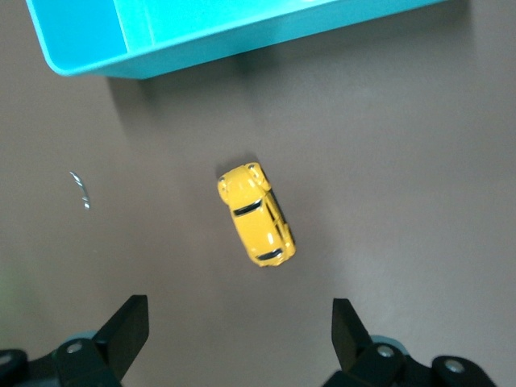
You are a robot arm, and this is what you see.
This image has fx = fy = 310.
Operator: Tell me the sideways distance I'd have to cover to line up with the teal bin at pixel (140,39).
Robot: 4.1 in to the left
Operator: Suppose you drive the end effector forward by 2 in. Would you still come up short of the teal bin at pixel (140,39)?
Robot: Yes
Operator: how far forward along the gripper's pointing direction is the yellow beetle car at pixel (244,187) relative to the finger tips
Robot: Approximately 5.4 in
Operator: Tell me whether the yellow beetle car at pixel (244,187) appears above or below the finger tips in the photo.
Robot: Above
